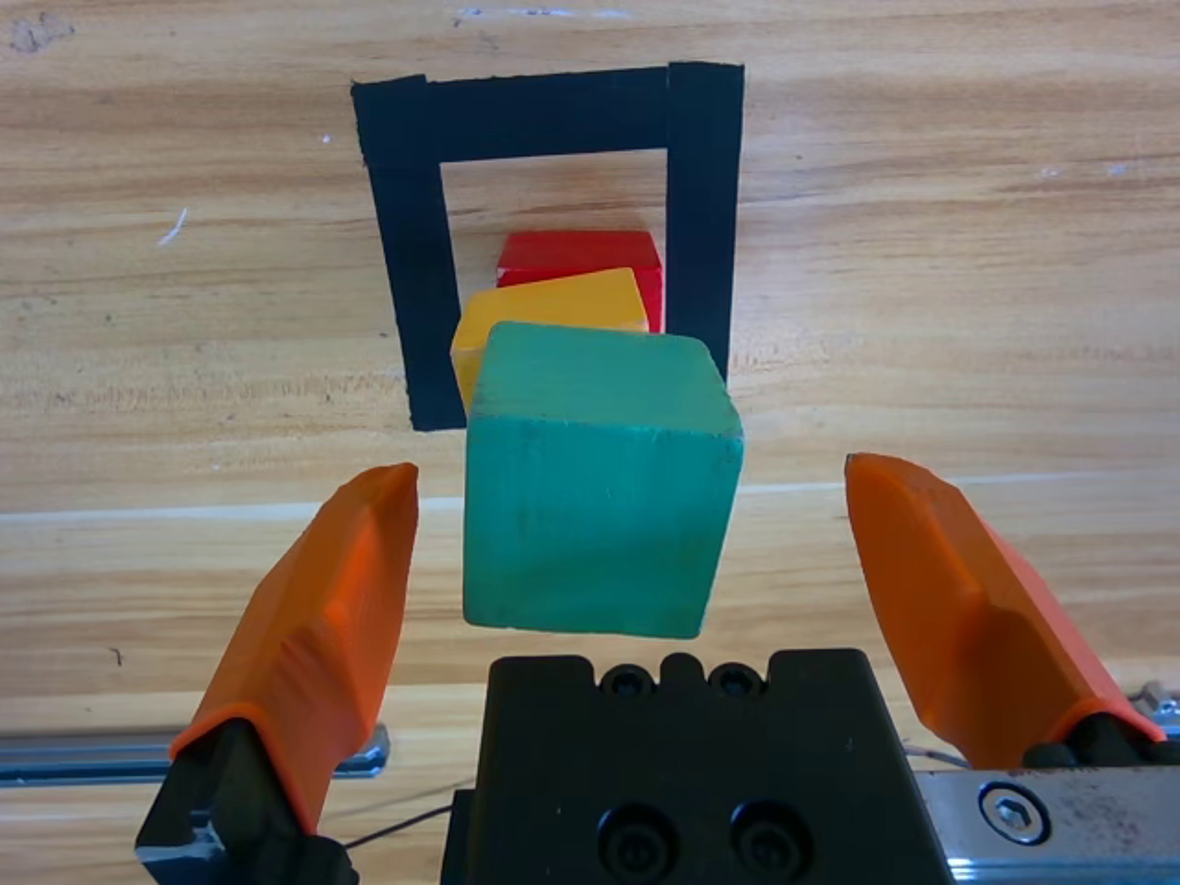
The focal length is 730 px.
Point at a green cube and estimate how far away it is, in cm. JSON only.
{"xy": [596, 480], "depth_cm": 10.0}
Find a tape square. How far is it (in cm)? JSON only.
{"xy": [408, 259], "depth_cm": 21.1}
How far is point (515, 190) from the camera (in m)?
0.202
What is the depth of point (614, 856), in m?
0.061
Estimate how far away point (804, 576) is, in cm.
27.0
